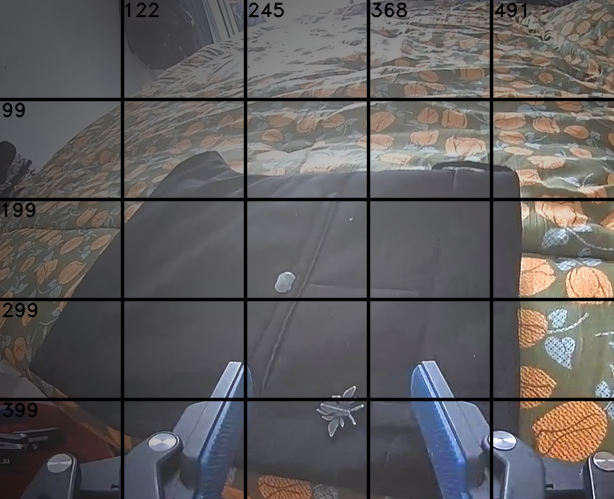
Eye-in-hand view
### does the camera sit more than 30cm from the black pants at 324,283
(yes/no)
No

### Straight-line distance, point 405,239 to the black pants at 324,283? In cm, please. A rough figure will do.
Roughly 5cm

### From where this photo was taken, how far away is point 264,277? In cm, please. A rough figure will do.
Roughly 20cm

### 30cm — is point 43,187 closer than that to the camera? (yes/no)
No

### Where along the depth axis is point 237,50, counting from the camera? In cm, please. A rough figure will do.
Roughly 120cm

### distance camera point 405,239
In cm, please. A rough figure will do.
Roughly 18cm

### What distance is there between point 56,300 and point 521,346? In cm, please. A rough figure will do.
Roughly 40cm

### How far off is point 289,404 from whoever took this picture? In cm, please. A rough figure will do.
Roughly 15cm

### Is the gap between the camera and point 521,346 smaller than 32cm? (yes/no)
Yes

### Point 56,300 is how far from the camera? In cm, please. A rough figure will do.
Roughly 31cm

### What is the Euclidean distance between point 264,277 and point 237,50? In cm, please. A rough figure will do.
Roughly 128cm

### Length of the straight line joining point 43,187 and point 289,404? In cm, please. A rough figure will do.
Roughly 84cm

